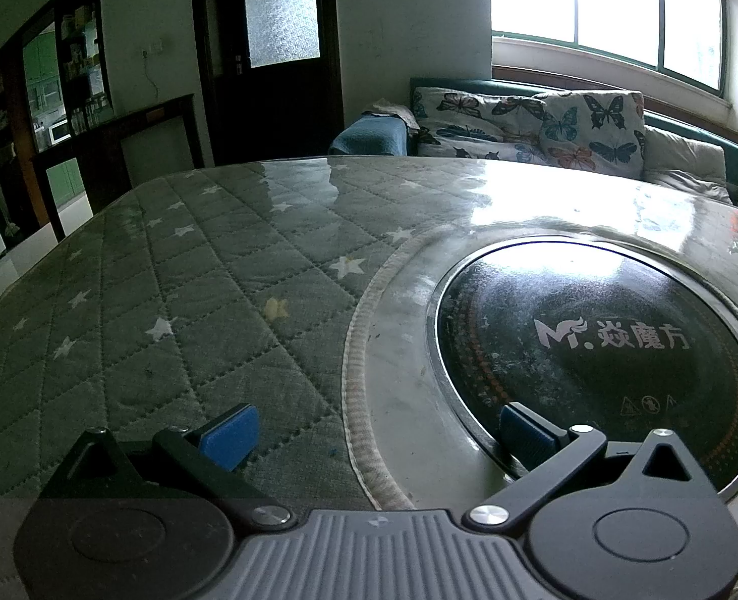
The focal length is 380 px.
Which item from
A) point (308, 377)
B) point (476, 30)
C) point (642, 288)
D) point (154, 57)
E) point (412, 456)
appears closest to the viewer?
point (412, 456)

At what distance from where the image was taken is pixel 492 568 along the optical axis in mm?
47

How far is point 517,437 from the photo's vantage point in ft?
0.423

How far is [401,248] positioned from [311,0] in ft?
7.955

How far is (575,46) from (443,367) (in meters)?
2.818

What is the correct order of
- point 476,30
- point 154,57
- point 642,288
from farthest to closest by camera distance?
1. point 154,57
2. point 476,30
3. point 642,288

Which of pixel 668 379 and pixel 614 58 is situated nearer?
pixel 668 379

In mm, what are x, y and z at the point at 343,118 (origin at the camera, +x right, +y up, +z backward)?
(-141, 975, -1873)

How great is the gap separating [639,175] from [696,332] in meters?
1.757

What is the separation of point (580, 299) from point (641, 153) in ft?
5.937

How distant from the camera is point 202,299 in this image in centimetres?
24.8

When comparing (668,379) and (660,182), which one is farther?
(660,182)

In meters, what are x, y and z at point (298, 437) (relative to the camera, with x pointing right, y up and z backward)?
(-0.031, -0.060, -0.157)

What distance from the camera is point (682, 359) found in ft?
0.570

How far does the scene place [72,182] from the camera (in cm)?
232.5

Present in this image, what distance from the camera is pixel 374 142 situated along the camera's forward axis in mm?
1154

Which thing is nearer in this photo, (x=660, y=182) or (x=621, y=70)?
(x=660, y=182)

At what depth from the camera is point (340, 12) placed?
1534 mm

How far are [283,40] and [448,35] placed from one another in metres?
1.141

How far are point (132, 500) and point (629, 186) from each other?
57.4 centimetres

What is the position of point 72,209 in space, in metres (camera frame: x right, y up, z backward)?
(-2.498, 0.799, -2.388)

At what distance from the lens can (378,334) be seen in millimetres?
212

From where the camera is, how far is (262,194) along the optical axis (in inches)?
16.13
